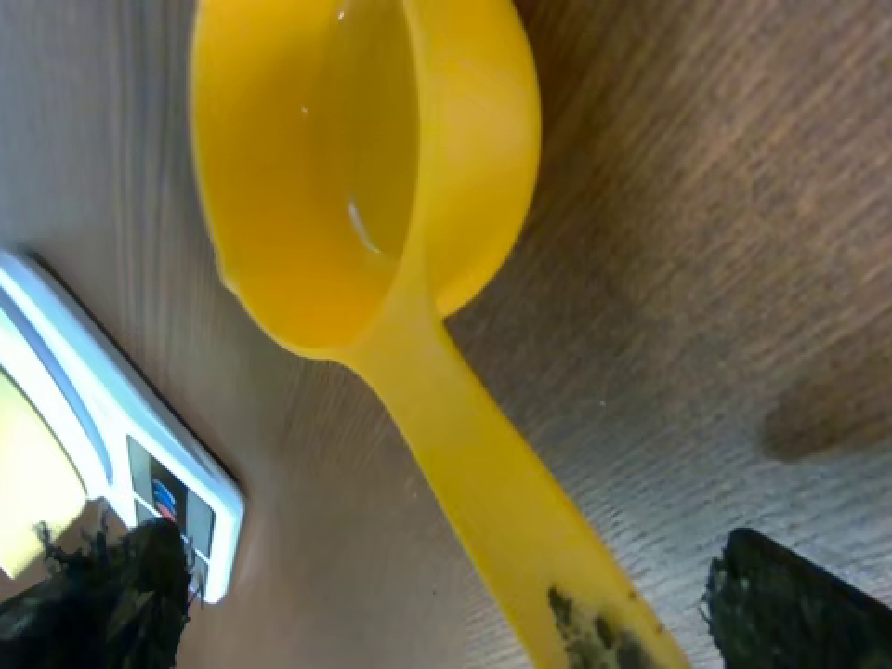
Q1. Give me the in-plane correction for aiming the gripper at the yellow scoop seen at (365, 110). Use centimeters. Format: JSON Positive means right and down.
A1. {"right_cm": -1.7, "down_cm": -6.3}

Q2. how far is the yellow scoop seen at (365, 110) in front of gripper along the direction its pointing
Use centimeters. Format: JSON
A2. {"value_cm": 4.4}

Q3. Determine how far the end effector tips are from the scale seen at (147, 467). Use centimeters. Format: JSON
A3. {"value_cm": 23.6}

